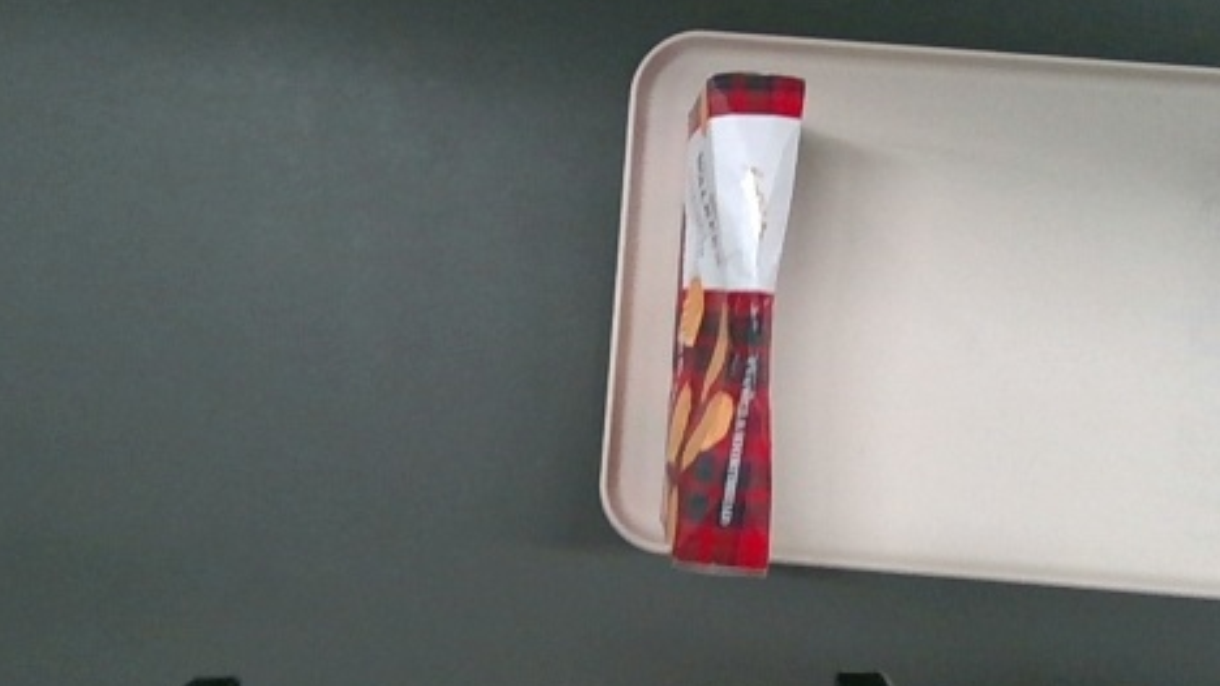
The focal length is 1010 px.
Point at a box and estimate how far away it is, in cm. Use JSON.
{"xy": [731, 358], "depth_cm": 42.0}
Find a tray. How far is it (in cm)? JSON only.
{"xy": [1070, 319], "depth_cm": 51.0}
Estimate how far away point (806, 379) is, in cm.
51.8
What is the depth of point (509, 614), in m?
0.535
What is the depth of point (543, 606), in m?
0.534
